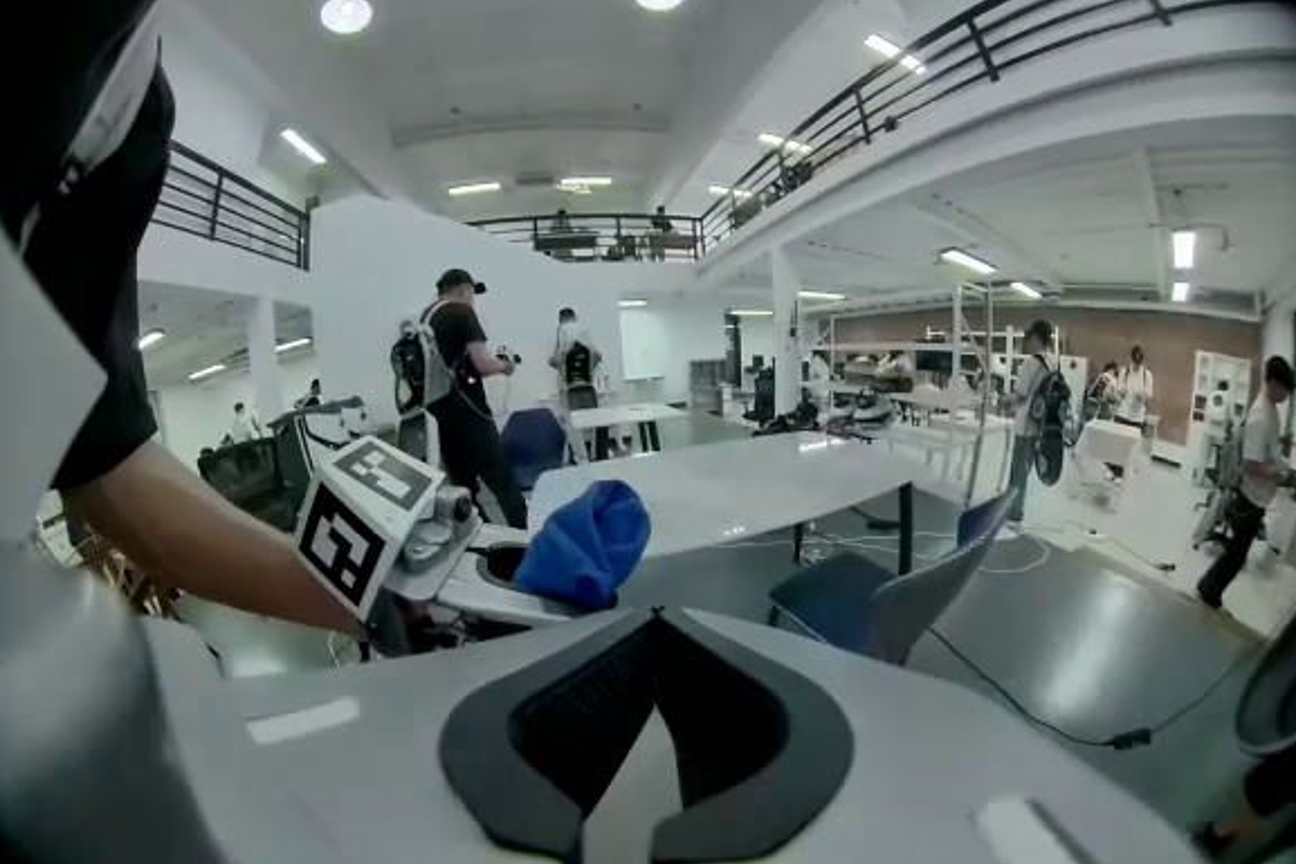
the blue cloth at pixel (587, 548) max extent (centimetres): 8.2
the blue cloth at pixel (587, 548) aperture needed (centimetres): 5.7
viewer distance to the blue cloth at pixel (587, 548) (centimetres): 18.9
